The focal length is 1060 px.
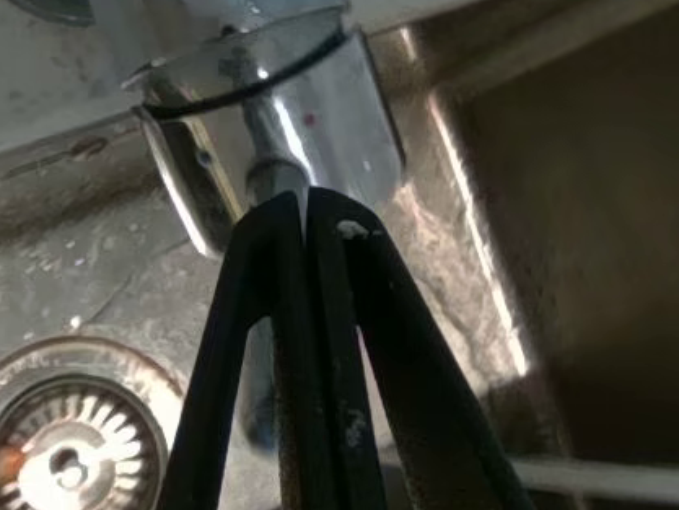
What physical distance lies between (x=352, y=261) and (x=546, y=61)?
0.357 metres

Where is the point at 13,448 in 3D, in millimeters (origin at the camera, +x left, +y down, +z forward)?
(141, 84, 446)

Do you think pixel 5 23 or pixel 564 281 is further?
pixel 564 281

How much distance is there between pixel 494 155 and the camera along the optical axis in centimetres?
52.0

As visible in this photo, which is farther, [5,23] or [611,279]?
[611,279]

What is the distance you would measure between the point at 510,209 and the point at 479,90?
59mm

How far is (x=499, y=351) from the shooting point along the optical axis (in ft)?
1.763

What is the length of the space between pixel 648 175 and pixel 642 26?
0.062 meters

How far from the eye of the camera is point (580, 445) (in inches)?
20.80

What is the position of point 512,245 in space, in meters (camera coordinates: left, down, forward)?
(-0.082, -0.005, 0.526)

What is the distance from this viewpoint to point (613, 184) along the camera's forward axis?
0.468 metres

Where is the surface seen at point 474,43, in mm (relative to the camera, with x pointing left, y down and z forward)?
(-60, -96, 490)

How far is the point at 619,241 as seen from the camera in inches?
18.69

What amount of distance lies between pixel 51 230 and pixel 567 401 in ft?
0.852

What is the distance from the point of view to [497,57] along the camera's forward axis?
486 millimetres

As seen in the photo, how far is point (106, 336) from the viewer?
1.539 feet

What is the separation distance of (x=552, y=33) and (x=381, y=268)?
0.348 meters

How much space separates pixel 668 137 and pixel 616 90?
0.095 ft

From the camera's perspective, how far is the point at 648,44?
0.426 meters

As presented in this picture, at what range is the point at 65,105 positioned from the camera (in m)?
0.247
